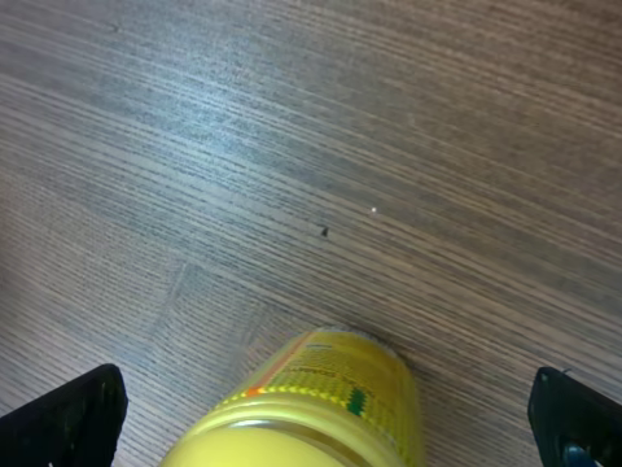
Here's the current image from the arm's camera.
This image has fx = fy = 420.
Can you tell how far the spot at pixel (522, 114) is from the camera? No need to be exact.
15 centimetres
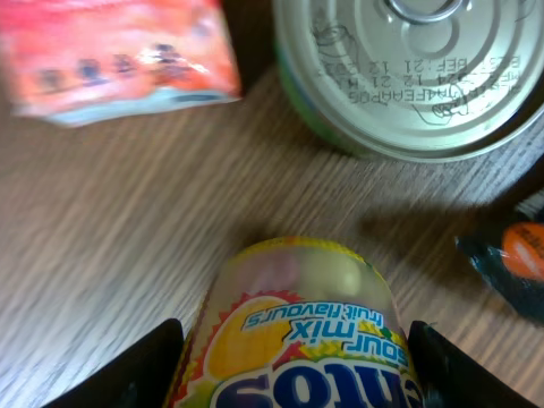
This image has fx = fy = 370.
Can you tell how far the spot at pixel (295, 128) is from the camera? No need to be exact.
12 centimetres
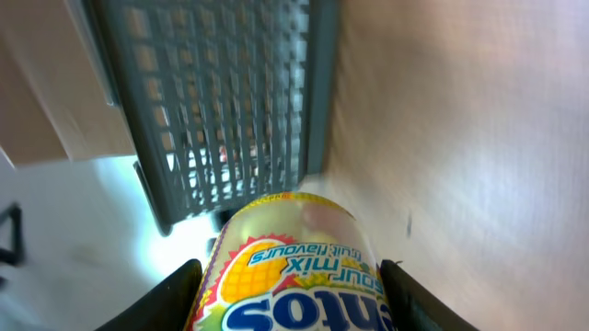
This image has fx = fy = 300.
Can you tell how far the spot at pixel (386, 64) is from the camera? No need to be exact.
28 centimetres
